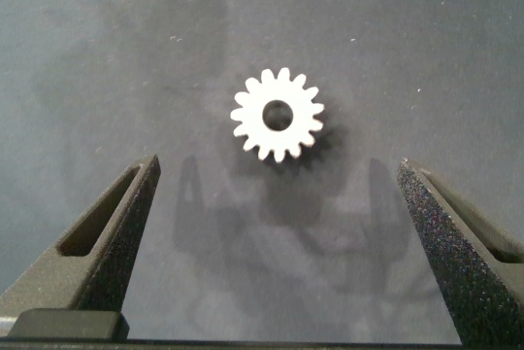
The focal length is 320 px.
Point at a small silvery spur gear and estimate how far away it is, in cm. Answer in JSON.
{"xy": [277, 95], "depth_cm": 14.3}
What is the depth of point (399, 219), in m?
0.172
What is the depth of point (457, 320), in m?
0.087
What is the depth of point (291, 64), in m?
0.163
